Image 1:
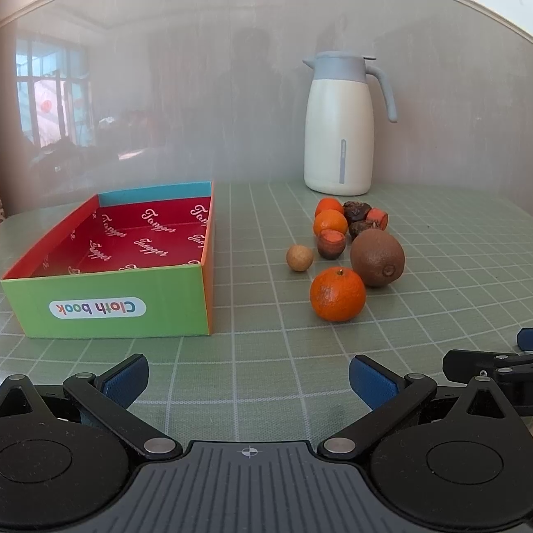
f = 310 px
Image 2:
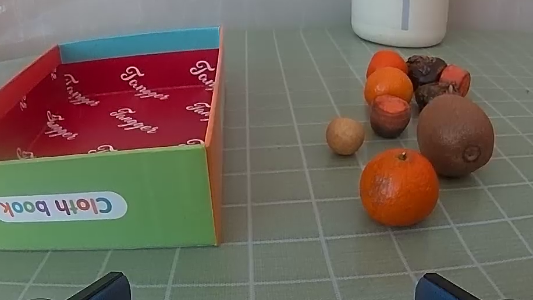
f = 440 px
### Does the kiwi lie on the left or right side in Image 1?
right

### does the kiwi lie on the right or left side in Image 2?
right

